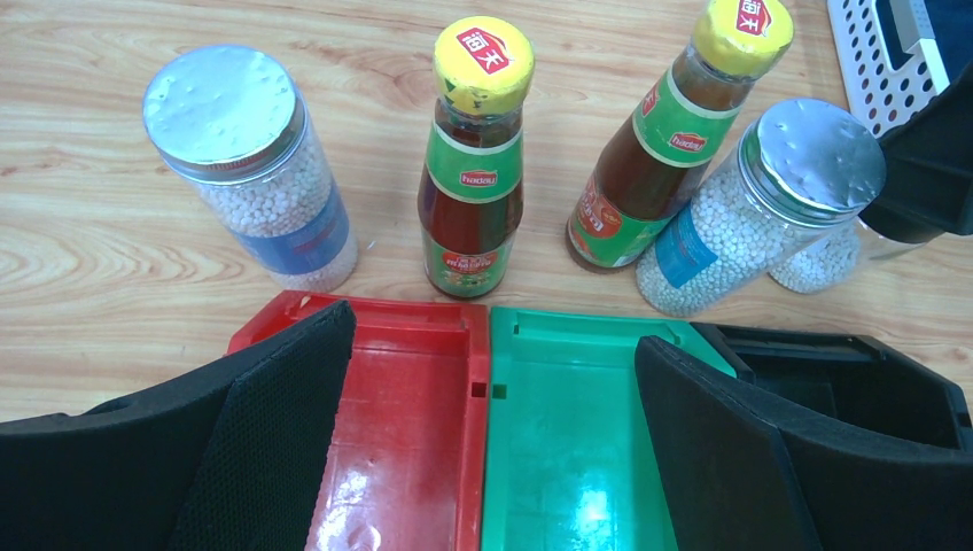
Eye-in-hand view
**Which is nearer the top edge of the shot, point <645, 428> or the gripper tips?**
the gripper tips

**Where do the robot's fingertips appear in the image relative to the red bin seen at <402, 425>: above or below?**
above

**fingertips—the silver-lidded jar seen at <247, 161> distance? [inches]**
4.6 inches

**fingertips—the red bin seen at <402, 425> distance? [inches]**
6.7 inches

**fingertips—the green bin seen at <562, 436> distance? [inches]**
6.8 inches

